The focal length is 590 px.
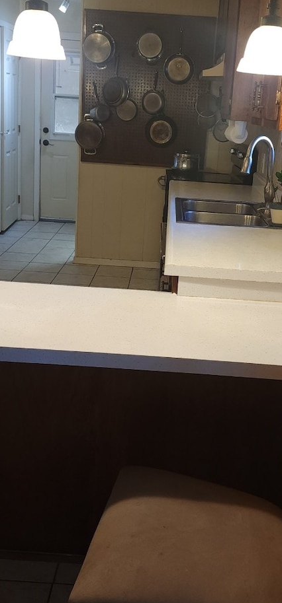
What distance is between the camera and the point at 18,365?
1.69 meters

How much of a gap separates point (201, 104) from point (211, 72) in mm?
1141

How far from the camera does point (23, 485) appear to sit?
6.08 feet

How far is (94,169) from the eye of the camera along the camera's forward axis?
16.3 ft

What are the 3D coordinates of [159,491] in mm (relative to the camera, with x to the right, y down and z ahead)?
(43, 421, 1368)

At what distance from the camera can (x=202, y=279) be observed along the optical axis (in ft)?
5.80

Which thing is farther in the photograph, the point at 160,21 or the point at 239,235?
the point at 160,21

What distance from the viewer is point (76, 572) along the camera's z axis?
6.18 feet

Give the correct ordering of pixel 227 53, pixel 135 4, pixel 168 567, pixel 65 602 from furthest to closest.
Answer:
1. pixel 135 4
2. pixel 227 53
3. pixel 65 602
4. pixel 168 567

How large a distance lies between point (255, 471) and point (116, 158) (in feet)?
12.0

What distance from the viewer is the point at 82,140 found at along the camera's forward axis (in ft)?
16.0

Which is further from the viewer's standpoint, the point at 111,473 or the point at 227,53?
the point at 227,53

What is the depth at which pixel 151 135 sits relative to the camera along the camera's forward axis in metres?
4.84

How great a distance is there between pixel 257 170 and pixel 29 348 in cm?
311

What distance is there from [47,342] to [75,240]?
3.86m

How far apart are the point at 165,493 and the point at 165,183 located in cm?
371

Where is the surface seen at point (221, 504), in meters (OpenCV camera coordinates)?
(0.18, 0.44, 1.34)

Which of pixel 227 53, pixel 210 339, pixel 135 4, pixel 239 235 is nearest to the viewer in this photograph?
pixel 210 339

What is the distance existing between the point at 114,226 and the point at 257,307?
350 cm

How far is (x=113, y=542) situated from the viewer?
1230mm

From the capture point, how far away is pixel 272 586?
1.14 metres

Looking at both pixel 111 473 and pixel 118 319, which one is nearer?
pixel 118 319

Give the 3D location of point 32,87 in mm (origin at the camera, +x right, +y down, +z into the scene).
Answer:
(-1196, -2347, 6321)
